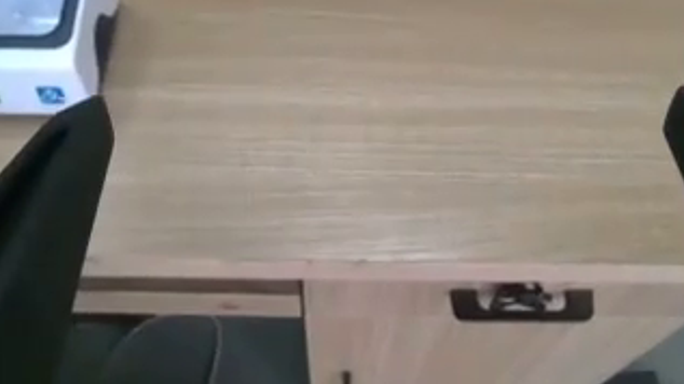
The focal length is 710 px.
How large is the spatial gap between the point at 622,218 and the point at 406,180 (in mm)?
146

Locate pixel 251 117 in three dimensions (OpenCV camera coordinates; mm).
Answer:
(-63, -54, 499)

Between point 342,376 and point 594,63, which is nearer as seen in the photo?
point 594,63

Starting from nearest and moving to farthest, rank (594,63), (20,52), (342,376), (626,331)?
(20,52) → (594,63) → (626,331) → (342,376)

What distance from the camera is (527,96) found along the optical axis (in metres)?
0.516

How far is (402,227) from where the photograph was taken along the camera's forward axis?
1.522ft

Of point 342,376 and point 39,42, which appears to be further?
point 342,376

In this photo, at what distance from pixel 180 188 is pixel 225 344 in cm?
70.2

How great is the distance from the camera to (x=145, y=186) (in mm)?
471

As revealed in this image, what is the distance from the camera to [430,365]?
74.0 centimetres

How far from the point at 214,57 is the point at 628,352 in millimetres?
496

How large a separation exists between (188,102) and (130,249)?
0.117 meters

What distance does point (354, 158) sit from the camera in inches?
19.18

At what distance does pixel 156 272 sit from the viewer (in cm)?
45.4

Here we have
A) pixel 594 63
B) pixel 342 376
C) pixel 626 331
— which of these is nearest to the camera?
pixel 594 63

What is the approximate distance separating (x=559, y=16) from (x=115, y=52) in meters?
0.347

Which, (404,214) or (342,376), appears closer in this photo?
(404,214)

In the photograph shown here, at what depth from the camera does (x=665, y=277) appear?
0.472 m

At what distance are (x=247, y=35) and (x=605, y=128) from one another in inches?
10.77

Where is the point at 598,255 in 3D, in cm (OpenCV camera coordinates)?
(16.8, 4.1, 46.2)

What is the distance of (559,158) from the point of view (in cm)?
49.3

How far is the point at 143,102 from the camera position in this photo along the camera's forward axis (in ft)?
1.647

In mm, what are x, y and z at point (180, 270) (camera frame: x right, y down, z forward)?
(-103, 50, 455)
